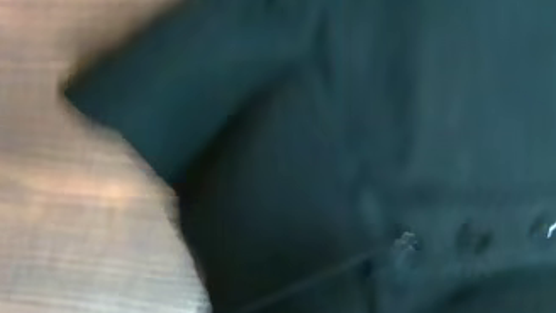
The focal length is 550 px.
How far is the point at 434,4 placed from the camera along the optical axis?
0.629 ft

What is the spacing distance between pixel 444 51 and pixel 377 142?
40 mm

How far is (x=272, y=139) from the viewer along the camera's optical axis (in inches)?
7.96

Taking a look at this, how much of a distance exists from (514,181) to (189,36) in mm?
133

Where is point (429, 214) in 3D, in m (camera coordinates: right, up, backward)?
(0.059, -0.023, -0.209)

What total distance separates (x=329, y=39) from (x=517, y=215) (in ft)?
0.34

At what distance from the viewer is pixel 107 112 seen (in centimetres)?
20.0

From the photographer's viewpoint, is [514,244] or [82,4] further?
[514,244]

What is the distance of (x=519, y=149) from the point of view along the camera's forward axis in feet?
0.67

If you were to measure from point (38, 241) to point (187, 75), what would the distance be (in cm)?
8.1

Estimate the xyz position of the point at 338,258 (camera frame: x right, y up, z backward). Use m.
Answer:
(0.024, -0.039, -0.210)

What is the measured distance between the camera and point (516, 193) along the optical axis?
209 mm

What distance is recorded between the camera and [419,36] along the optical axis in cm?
19.3

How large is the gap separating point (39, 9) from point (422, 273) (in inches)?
6.53

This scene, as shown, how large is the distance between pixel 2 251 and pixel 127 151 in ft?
0.19

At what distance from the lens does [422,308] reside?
0.22m

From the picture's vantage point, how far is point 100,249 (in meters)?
0.21

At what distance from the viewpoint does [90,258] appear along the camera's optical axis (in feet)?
0.69

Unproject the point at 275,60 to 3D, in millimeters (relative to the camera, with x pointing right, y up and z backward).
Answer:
(0, 33, -197)
